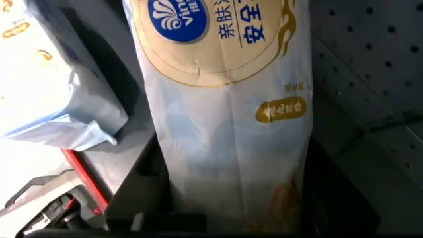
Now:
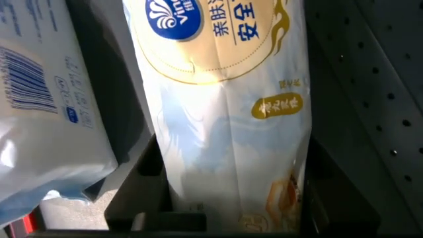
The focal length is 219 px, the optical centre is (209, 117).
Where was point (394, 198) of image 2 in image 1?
[321, 95]
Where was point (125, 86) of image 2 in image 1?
[121, 67]
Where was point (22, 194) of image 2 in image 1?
[83, 107]
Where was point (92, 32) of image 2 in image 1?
[89, 38]
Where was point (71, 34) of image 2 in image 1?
[78, 37]
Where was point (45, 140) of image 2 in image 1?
[87, 78]
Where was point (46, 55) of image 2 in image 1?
[73, 43]
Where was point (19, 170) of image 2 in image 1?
[81, 87]
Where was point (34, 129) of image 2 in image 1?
[82, 71]
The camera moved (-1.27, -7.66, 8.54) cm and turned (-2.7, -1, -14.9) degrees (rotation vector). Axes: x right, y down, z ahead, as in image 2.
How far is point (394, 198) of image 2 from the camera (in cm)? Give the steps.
Match in image 1: (321, 95)
Lens distortion: small
Corrected for the turn = (321, 95) rotated by (2.7, 1, 14.9) degrees = (329, 115)
Disparity in y = 115 − 198 = -83 px
Pixels from centre = 115 − 117 = -2 px
Depth = (focal length × move down − pixels from centre × move ahead) ÷ disparity = (219 × (-7.66) − (-2) × 8.54) ÷ (-83) = (-1677.54 − (-17.08)) ÷ (-83) = -1660.46 ÷ (-83) = 20.0 cm
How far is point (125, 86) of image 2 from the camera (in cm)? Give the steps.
Match in image 1: (121, 67)
Lens distortion: small
Corrected for the turn = (121, 67) rotated by (2.7, 1, 14.9) degrees = (141, 36)
Disparity in y = 36 − 86 = -50 px
Pixels from centre = 36 − 117 = -81 px
Depth = (focal length × move down − pixels from centre × move ahead) ÷ disparity = (219 × (-7.66) − (-81) × 8.54) ÷ (-50) = (-1677.54 − (-691.74)) ÷ (-50) = -985.8 ÷ (-50) = 19.7 cm
